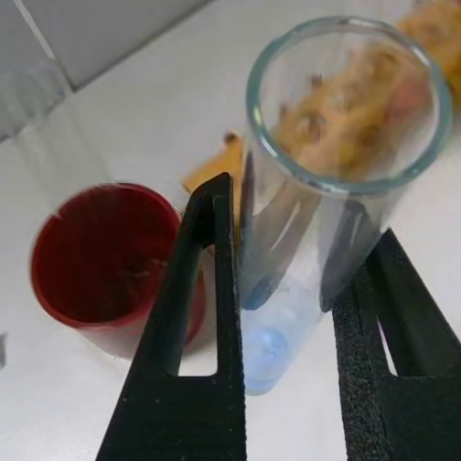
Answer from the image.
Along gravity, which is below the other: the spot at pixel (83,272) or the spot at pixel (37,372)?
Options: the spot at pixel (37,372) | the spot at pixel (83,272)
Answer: the spot at pixel (37,372)
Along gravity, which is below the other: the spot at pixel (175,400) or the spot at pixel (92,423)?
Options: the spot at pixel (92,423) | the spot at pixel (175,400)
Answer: the spot at pixel (92,423)
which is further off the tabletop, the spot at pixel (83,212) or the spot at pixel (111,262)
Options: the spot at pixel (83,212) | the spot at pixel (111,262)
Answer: the spot at pixel (83,212)
